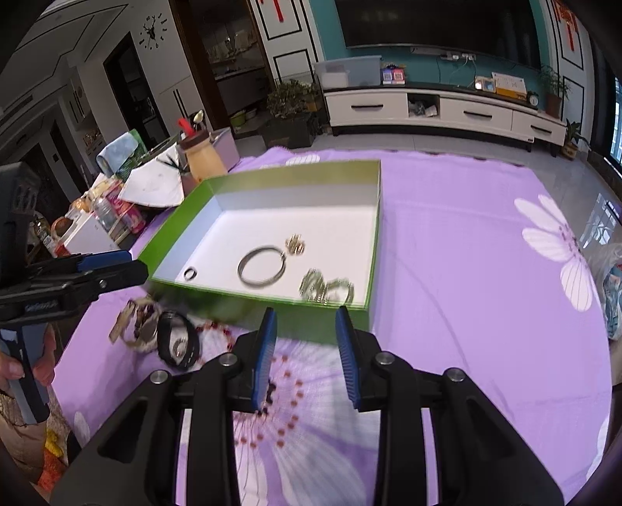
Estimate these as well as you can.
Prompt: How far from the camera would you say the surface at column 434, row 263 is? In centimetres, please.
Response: 23.5 cm

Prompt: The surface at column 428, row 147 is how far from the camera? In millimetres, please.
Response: 1342 mm

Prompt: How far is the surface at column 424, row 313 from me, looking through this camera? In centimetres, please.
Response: 20.0 cm

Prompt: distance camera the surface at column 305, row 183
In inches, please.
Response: 12.6 in

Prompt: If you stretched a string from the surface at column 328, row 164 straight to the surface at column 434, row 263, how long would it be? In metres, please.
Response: 0.176 m

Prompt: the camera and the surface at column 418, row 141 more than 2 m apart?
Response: no

